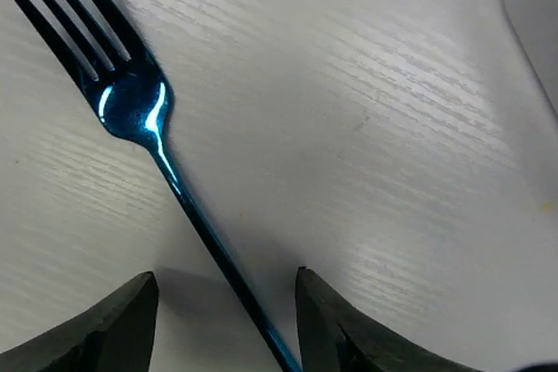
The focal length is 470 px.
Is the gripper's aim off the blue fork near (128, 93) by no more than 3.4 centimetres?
no
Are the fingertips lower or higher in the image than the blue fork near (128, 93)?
lower
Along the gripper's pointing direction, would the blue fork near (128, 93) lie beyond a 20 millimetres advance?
yes
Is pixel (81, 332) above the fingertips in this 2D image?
no
